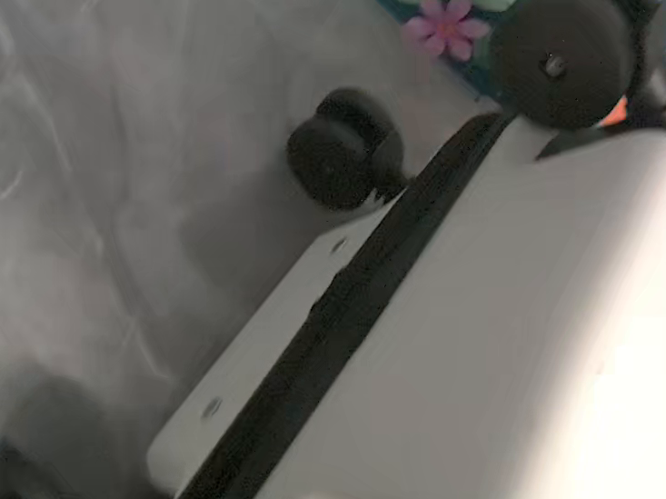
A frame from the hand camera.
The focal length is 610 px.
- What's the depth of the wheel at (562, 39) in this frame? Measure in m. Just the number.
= 0.222
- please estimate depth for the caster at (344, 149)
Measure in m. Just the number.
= 0.359
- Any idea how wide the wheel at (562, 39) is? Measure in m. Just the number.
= 0.051
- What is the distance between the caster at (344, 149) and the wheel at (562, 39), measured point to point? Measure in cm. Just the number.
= 15.8
